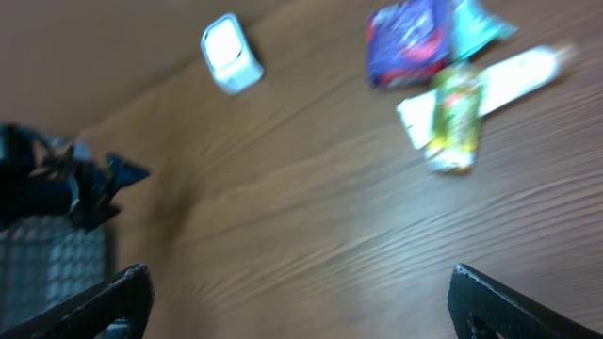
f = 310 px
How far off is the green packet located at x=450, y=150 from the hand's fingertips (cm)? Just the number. 38.5
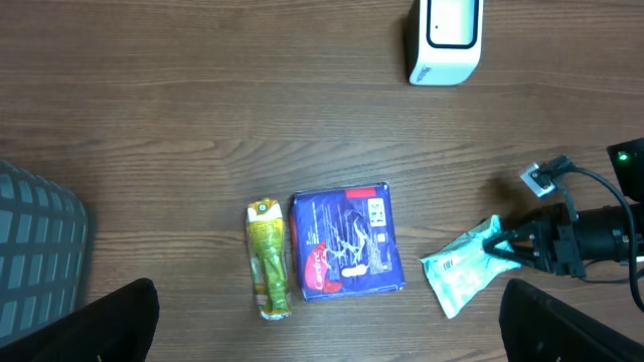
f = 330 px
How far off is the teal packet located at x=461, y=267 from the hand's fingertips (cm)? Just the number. 39.1
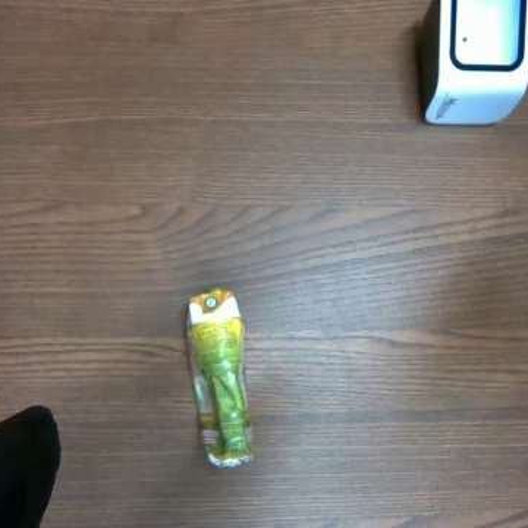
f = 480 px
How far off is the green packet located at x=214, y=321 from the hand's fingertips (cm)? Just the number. 28.9
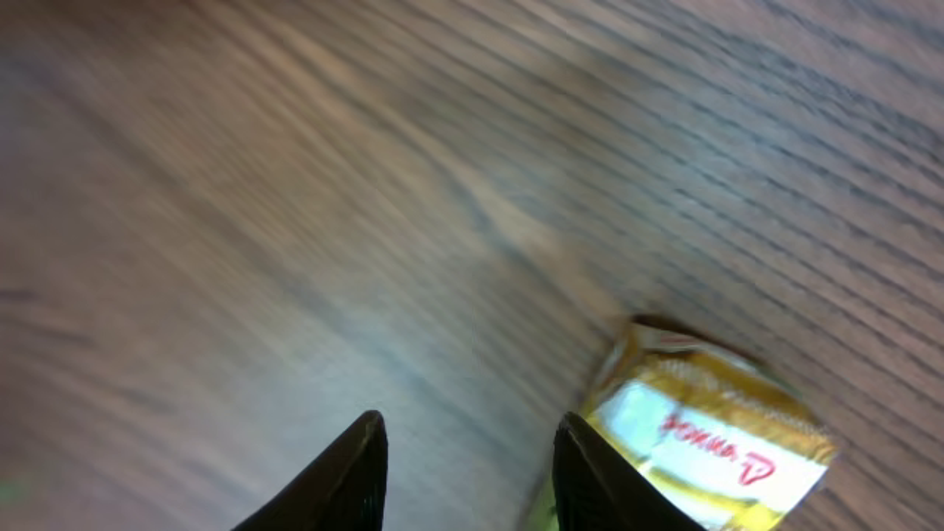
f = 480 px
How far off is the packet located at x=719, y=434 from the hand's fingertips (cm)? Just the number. 7.8
